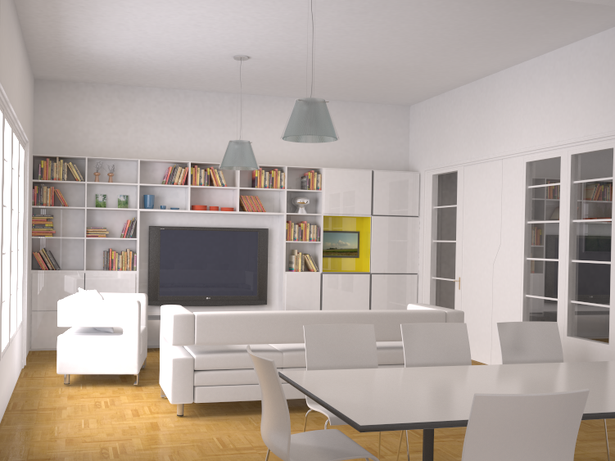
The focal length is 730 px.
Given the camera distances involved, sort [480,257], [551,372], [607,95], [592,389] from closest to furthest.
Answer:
[592,389] < [551,372] < [607,95] < [480,257]

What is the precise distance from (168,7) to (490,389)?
176 inches

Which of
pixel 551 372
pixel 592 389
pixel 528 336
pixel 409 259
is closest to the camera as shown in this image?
pixel 592 389

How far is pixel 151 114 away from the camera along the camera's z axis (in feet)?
32.3

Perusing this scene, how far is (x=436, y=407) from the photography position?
3257mm

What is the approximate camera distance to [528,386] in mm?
3790

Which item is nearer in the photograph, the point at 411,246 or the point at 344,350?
the point at 344,350

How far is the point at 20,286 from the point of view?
7.69m

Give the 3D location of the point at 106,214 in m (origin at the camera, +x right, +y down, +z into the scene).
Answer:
(-2.68, -0.22, 9.56)

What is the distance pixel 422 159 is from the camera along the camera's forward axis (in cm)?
1062

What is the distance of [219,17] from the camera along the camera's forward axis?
6.72m

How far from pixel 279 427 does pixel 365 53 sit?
553 centimetres

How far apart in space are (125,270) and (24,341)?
192 cm

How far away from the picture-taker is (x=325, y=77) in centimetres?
915

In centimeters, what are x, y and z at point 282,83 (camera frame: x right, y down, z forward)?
(-33, -192, 950)

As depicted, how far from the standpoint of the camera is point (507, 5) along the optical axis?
20.8 ft

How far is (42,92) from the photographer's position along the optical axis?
9.40m

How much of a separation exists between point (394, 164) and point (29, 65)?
532cm

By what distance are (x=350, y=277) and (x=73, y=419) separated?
17.5 ft

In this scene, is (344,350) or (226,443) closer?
(344,350)

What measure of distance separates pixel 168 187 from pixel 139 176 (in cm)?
51

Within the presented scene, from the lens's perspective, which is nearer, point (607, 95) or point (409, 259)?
point (607, 95)

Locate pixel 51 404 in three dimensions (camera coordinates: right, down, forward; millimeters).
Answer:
(-2208, 1503, 6123)
